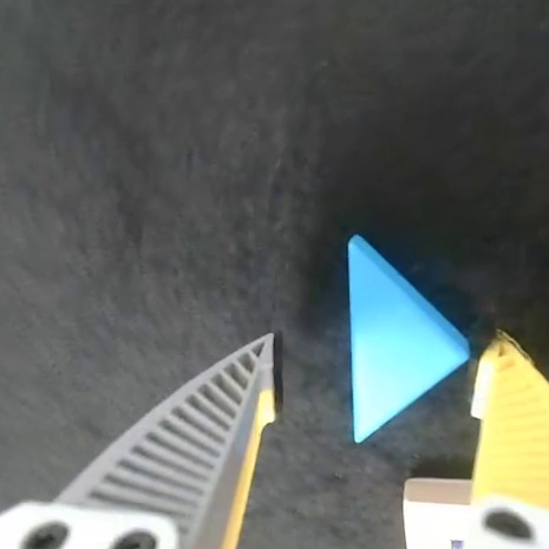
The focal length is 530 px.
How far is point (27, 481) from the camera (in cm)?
18.0
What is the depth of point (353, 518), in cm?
15.0
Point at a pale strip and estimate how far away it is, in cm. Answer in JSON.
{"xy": [438, 495], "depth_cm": 13.8}
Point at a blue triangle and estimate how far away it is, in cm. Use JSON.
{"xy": [397, 335], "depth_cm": 11.9}
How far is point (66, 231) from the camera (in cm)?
14.3
